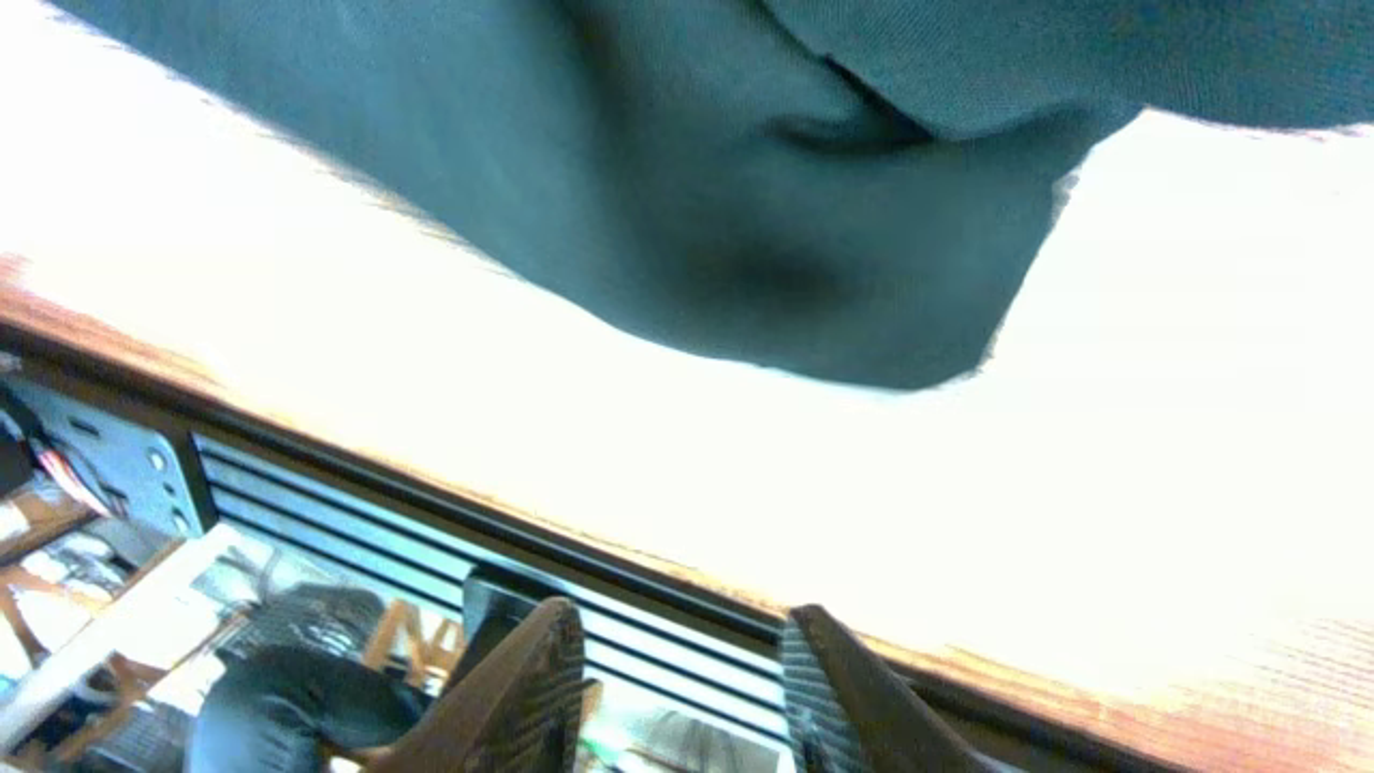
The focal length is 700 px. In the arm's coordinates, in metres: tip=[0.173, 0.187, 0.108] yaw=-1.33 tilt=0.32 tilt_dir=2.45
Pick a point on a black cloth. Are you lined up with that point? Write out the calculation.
Black cloth: pixel (761, 170)
Going straight down, the gripper lands at: (796, 272)
Gap right in the image: about -0.011 m
Gap up in the image: about 0.026 m
Image right, in the arm's axes = (cos(yaw), sin(yaw)) = (cos(-1.33), sin(-1.33)) = (0.238, -0.971)
Image up, in the arm's axes = (-sin(yaw), cos(yaw)) = (0.971, 0.238)
Move = gap right * image right + gap up * image up = -0.011 * (0.238, -0.971) + 0.026 * (0.971, 0.238) = (0.023, 0.017) m
Target = tip + move = (0.173, 0.187) + (0.023, 0.017) = (0.196, 0.204) m
Distance to move = sqrt(0.023^2 + 0.017^2) = 0.029 m
Lined up (within 0.02 m)? 0.029 >= 0.02, so no
